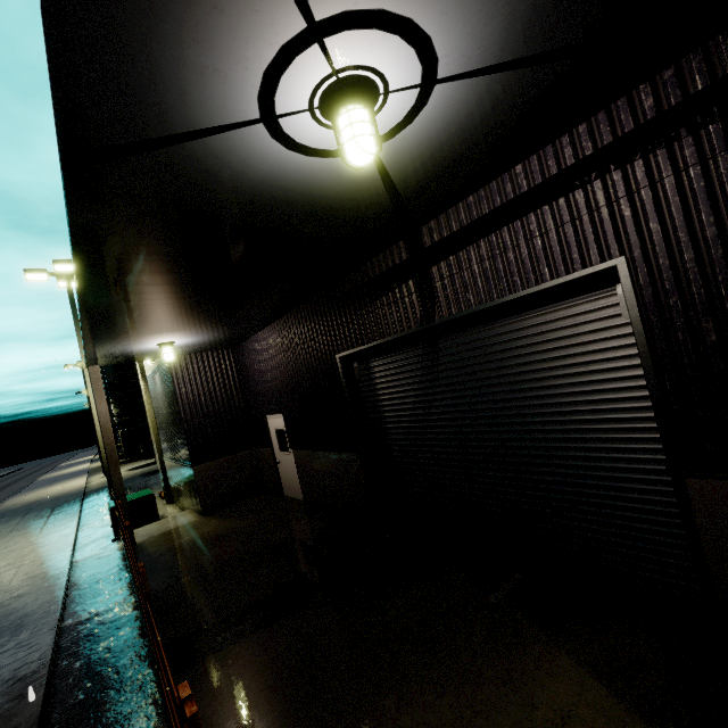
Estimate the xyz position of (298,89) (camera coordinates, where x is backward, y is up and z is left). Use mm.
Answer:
(-2332, 1760, 419)

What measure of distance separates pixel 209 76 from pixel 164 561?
362 inches

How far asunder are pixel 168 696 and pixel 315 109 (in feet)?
15.6

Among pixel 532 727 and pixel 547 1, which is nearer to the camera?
pixel 547 1

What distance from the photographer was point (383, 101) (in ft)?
8.57

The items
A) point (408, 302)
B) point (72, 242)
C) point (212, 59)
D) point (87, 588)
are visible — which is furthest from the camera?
point (87, 588)

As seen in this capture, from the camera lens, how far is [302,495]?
1012cm

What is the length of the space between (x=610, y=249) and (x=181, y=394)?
11.1 m

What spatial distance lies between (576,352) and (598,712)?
3.20 metres

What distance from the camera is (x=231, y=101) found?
2309 millimetres

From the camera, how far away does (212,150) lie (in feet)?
8.86

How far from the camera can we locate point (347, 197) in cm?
386

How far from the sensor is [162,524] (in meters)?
11.0

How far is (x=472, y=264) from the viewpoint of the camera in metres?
4.67

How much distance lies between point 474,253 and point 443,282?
62 centimetres

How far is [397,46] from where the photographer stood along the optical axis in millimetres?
2186

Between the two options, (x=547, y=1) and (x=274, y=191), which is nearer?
(x=547, y=1)

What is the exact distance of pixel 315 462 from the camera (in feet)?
29.3

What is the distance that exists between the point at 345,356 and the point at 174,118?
5.35 metres

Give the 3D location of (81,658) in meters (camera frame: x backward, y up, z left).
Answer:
(-5.86, -4.73, 4.55)

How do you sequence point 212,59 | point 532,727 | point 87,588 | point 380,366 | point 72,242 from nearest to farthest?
point 212,59 < point 532,727 < point 72,242 < point 380,366 < point 87,588

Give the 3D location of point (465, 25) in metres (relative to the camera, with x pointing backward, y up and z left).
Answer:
(-2.16, 2.00, -0.60)

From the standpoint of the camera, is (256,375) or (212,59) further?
(256,375)
